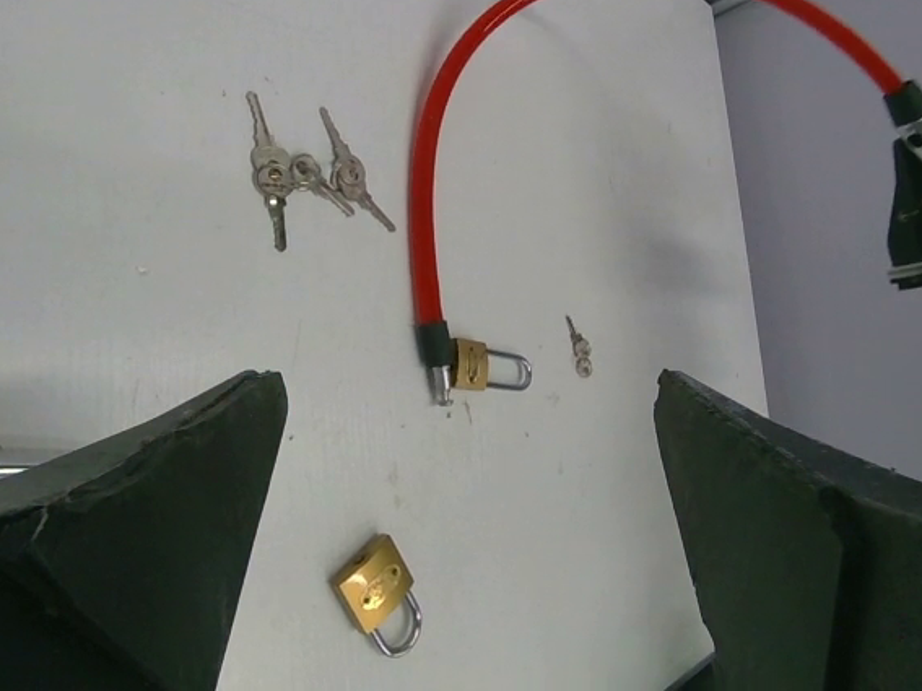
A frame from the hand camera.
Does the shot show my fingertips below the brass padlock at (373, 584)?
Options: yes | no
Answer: no
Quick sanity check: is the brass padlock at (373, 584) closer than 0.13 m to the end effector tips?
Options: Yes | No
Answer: No
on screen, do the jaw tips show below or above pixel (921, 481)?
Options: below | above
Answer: above
